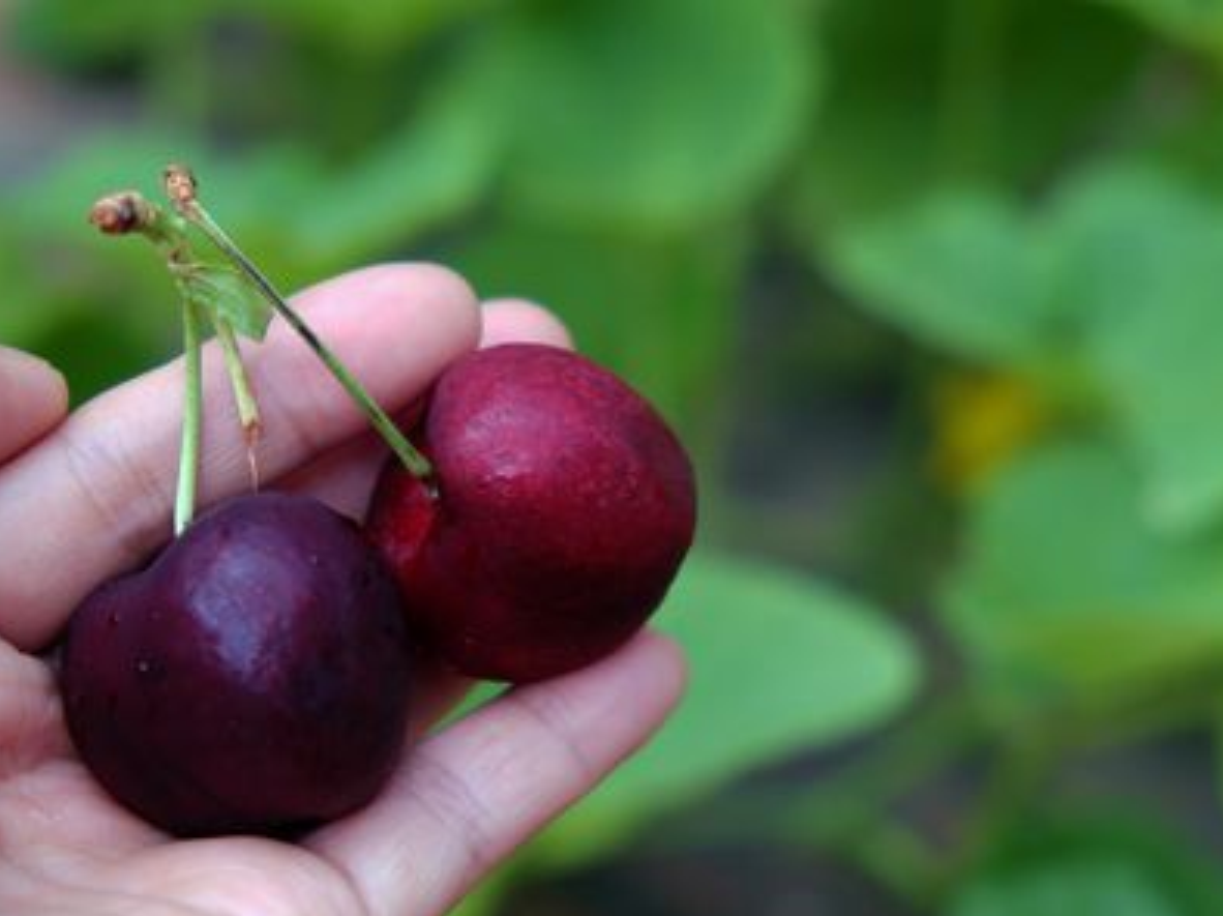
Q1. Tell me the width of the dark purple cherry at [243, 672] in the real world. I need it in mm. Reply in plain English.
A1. Something like 27mm.

